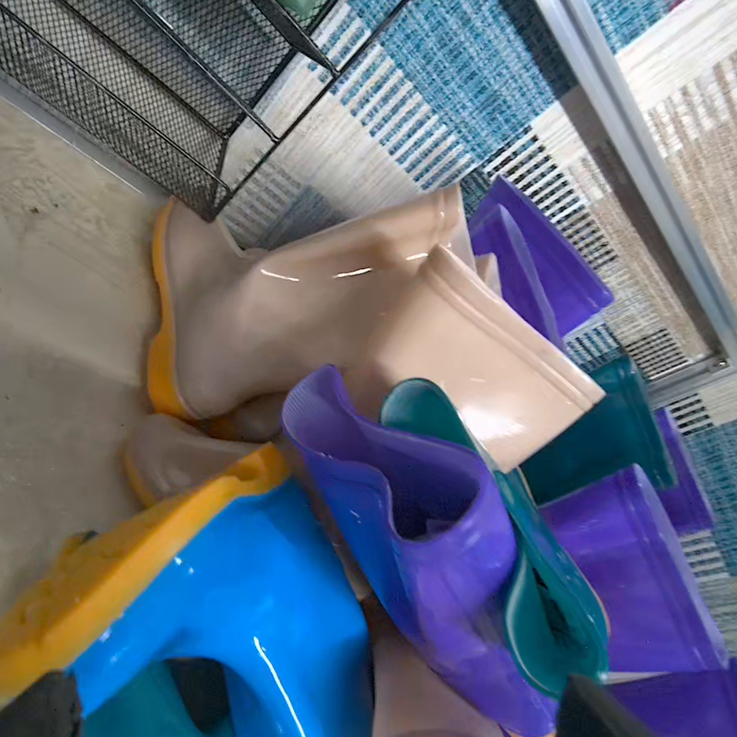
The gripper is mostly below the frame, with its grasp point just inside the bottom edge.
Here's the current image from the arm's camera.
Lining my fingers up with the beige boot at (454, 337) takes a sideways move of 3.1 inches to the right.
The along-axis distance from the fingertips to the beige boot at (454, 337) works out to 8.5 inches.
